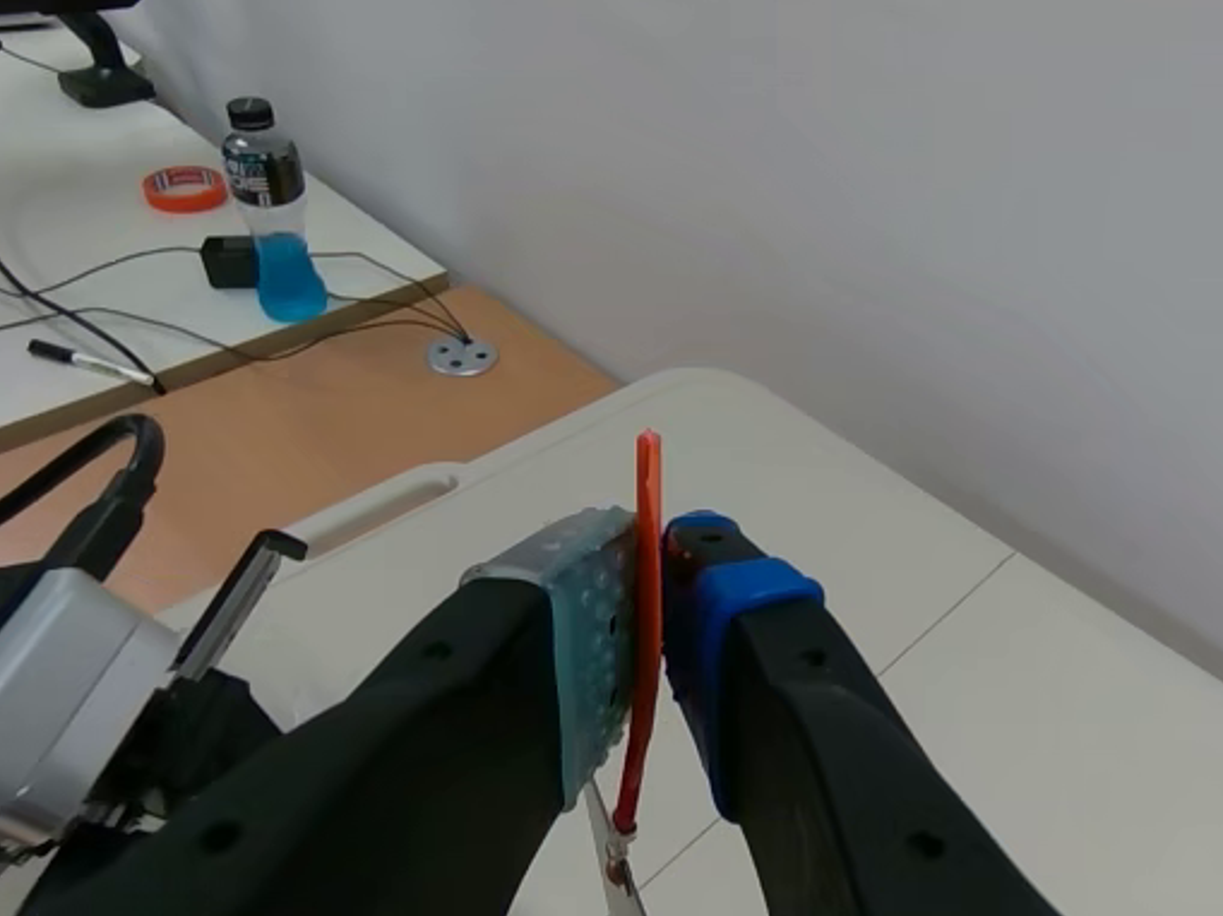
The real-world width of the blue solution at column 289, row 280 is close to 0.057m.
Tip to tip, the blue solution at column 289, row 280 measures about 0.092m.
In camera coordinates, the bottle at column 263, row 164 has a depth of 0.884m.
